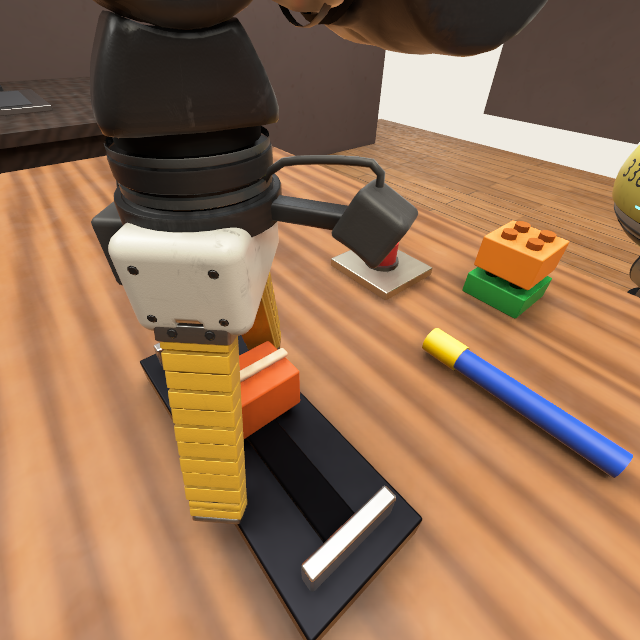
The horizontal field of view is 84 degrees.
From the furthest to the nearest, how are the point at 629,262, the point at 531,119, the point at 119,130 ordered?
the point at 531,119, the point at 629,262, the point at 119,130

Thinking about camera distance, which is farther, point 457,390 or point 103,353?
point 103,353

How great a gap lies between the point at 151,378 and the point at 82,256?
295 mm

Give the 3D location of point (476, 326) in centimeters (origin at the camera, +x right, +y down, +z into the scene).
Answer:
(17.3, 0.7, 38.8)

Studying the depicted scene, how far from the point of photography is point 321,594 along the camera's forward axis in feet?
0.61

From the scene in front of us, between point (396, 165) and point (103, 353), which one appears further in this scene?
point (396, 165)

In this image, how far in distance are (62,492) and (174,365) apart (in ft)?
0.58

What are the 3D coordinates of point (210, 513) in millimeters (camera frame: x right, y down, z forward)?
(-62, 110, 199)

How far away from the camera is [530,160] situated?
3.31 meters

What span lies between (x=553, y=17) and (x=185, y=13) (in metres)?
5.67

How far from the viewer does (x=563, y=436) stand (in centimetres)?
27.0

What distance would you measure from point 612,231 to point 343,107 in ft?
7.59

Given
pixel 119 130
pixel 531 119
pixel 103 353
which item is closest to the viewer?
pixel 119 130

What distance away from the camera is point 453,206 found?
8.105 ft

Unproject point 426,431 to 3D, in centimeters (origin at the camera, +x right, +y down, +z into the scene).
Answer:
(8.8, 9.2, 28.9)

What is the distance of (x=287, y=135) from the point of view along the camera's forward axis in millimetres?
2931

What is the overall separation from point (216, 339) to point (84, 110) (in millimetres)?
1595

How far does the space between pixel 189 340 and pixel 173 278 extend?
1.23 inches

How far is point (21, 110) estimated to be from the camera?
121.0cm

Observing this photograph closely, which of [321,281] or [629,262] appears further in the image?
[629,262]

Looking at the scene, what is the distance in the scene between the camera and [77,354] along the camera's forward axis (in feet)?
1.13

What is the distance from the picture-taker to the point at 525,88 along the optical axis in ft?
14.33

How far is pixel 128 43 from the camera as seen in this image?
0.307ft
